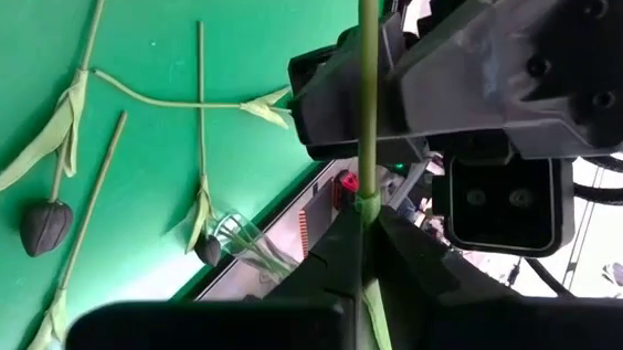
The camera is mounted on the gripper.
Prompt: which of the point at 583,42 and the point at 341,247 does the camera see from farther away
Response: point at 583,42

Prompt: Depth reading at the point at 17,186, in centimetres? Digits only.
Response: 28.1

Prompt: So how far away from us is the point at 401,273 in this picture, in centimetres? Digits only.
Response: 7.4

Prompt: Which is closer: the point at 230,112, the point at 340,113?
Response: point at 340,113

Prompt: the depth at the point at 489,145, in centimetres? Digits only.
Response: 13.0

